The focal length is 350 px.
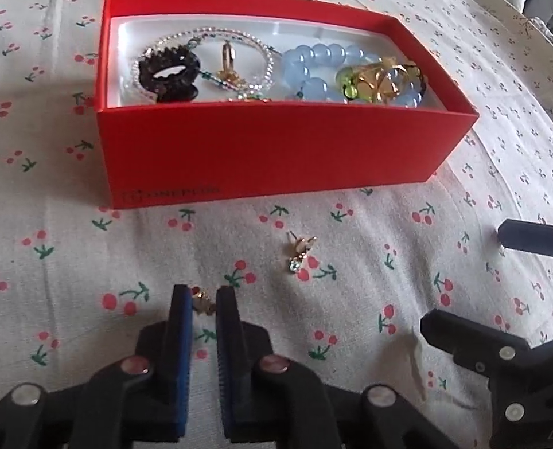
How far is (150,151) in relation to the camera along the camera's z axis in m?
0.11

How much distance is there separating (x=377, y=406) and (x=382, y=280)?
0.10m

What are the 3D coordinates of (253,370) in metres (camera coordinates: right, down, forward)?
(-0.004, 0.035, 0.079)

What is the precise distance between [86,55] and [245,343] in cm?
18.8

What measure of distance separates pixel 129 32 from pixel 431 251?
0.618 ft

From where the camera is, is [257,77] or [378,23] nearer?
[257,77]

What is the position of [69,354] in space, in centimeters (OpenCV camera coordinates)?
(-7.0, 4.7, 10.2)

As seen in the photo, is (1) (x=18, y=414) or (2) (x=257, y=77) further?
(2) (x=257, y=77)

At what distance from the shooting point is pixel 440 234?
0.18 m

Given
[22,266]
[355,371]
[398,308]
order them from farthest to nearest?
[398,308], [355,371], [22,266]

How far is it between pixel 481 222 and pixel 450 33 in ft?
0.98

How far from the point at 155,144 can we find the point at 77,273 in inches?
2.26

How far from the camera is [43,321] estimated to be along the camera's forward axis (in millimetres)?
103

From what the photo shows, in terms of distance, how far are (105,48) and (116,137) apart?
1.64 inches

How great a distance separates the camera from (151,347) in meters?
0.09

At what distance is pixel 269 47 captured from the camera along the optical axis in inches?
6.52

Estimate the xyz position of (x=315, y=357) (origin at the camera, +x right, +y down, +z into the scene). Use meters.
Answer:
(0.017, 0.052, 0.133)

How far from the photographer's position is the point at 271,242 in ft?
0.50

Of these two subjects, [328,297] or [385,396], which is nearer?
[385,396]

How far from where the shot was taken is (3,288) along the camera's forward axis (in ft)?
0.33

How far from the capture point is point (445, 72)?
0.561 feet

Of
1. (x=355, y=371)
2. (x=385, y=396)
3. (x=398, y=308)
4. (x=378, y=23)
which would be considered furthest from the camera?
(x=378, y=23)

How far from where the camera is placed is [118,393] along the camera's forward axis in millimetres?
65
